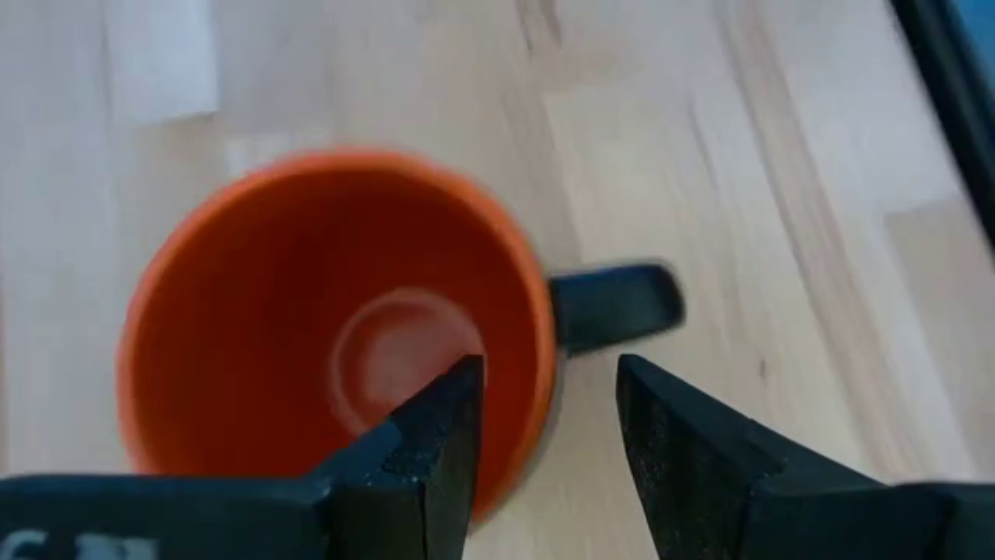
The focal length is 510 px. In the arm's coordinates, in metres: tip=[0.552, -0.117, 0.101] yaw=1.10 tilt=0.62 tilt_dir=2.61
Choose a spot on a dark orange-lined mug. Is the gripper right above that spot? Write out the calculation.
Dark orange-lined mug: pixel (335, 333)
Spot straight below the gripper: (517, 397)
Error right in the image ≈ -0.066 m
Error up in the image ≈ 0.019 m
Image right, in the arm's axes = (cos(yaw), sin(yaw)) = (cos(1.10), sin(1.10)) = (0.454, 0.891)
Image up, in the arm's axes = (-sin(yaw), cos(yaw)) = (-0.891, 0.454)
Move = error right * image right + error up * image up = -0.066 * (0.454, 0.891) + 0.019 * (-0.891, 0.454) = (-0.047, -0.050) m
Target = tip + move = (0.552, -0.117) + (-0.047, -0.050) = (0.505, -0.167) m
Length of the move = sqrt((-0.047)^2 + (-0.050)^2) = 0.069 m
Lined up (within 0.02 m)? 0.069 >= 0.02, so no
